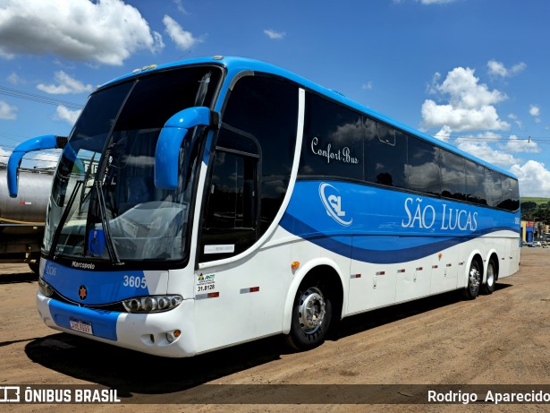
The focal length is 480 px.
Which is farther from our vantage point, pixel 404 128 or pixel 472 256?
pixel 472 256

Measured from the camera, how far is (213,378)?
547 cm

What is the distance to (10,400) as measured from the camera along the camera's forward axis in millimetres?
4608

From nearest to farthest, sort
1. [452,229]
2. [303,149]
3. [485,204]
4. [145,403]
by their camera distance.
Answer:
1. [145,403]
2. [303,149]
3. [452,229]
4. [485,204]

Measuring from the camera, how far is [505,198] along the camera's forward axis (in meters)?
15.4

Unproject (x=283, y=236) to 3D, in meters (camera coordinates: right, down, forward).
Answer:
(0.10, 0.39, 6.10)

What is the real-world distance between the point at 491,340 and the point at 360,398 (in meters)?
3.85

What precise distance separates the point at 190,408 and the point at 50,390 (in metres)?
1.54

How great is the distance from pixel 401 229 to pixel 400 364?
3219 millimetres

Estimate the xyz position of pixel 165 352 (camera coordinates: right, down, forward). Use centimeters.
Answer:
(-109, 145, 476)

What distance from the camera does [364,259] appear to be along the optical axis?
7.85m

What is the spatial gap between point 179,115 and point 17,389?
326 centimetres

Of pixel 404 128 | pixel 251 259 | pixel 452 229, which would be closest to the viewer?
pixel 251 259

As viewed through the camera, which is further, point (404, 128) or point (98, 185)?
point (404, 128)

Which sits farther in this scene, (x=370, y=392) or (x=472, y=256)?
(x=472, y=256)

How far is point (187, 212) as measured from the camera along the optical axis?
4833 mm

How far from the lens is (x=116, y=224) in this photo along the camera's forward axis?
16.5ft

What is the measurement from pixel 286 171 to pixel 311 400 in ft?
9.13

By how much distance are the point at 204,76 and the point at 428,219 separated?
6457mm

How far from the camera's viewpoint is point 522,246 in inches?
2573

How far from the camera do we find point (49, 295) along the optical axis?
567cm

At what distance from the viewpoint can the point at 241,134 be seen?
218 inches

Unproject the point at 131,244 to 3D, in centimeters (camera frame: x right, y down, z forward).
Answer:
(-148, 38, 491)
